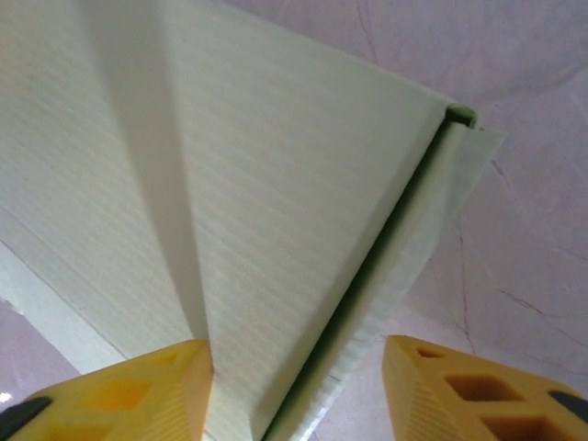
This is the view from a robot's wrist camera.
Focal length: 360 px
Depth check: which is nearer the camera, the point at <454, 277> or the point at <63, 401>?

point at <63, 401>

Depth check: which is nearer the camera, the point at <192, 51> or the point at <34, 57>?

point at <192, 51>

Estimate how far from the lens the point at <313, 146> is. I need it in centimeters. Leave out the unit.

7.0

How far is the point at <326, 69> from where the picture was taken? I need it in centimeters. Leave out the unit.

6.8

